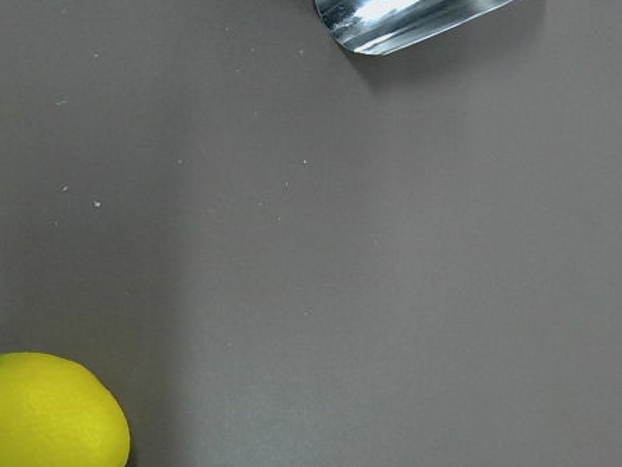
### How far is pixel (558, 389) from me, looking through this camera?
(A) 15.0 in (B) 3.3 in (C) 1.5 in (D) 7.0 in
A

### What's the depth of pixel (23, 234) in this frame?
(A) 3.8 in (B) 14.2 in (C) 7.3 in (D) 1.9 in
B

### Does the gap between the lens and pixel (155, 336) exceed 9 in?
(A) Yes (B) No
A

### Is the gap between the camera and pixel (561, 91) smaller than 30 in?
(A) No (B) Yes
B

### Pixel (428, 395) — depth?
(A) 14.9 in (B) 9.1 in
A

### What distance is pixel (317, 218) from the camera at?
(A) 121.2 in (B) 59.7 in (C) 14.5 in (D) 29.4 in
C

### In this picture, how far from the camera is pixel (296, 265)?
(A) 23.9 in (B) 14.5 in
B

